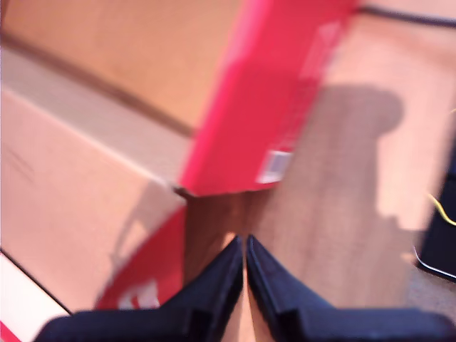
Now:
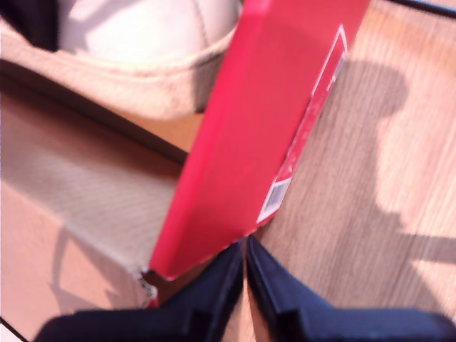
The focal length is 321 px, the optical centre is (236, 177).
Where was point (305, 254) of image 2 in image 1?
[288, 220]
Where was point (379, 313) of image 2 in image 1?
on the gripper
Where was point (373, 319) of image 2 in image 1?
on the gripper
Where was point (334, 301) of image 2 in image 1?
[314, 257]
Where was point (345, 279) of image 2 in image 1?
[323, 238]
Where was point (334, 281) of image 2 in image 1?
[313, 241]
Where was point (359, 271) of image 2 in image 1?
[333, 230]
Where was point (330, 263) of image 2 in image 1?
[310, 226]
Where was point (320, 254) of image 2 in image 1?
[301, 218]
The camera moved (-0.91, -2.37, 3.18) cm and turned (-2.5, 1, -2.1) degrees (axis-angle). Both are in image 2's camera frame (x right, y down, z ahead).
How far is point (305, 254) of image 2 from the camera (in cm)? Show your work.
In image 1: (288, 220)
Lens distortion: small
Corrected for the turn = (288, 220) rotated by (2.5, -1, 2.1) degrees = (281, 207)
Shift in y = 207 - 254 = -47 px
Pixels from centre = 207 - 177 = 30 px
Depth = (focal length · move down - pixels from centre · move ahead) / shift = (321 · (-2.37) - 30 · 3.18) / (-47) = (-760.77 - 95.4) / (-47) = -856.17 / (-47) = 18.2 cm
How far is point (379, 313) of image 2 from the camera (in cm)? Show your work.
In image 1: it moves with the camera, so can't triangulate
Estimated depth ≈ 5.6 cm
